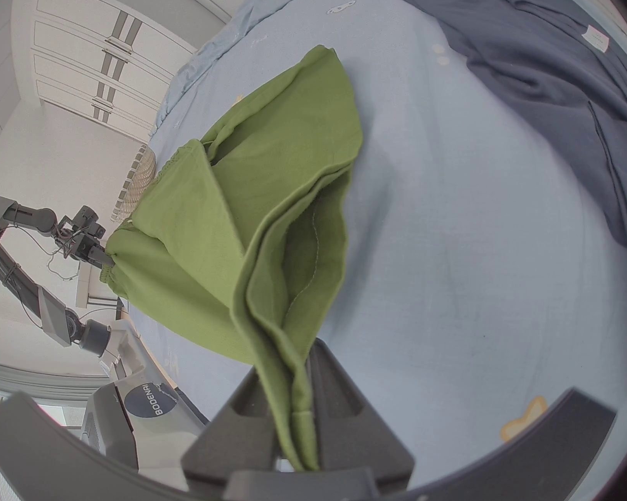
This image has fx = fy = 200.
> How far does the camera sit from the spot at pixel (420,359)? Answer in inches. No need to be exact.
~3 inches
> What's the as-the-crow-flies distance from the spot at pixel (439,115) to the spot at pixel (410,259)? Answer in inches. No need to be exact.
~4 inches
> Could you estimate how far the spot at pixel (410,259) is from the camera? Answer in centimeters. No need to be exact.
~10 centimeters
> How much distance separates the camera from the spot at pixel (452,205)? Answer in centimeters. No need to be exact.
~9 centimeters
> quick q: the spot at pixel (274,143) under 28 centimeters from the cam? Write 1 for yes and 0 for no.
1
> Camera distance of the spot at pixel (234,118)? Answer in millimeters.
~176 millimeters
